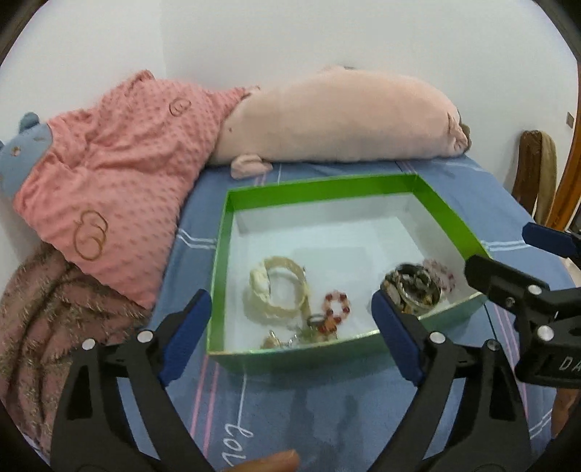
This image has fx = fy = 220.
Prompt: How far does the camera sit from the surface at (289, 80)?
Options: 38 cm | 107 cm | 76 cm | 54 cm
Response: 54 cm

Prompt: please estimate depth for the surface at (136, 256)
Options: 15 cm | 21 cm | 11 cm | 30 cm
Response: 21 cm

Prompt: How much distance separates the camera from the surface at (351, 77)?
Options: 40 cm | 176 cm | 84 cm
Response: 40 cm

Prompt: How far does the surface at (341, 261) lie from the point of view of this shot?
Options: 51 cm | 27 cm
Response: 27 cm

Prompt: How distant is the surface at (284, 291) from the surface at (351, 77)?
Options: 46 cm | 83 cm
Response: 46 cm

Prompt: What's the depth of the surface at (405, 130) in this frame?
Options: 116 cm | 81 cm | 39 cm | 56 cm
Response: 39 cm

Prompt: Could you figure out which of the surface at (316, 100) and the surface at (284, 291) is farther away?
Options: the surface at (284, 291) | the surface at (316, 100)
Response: the surface at (316, 100)

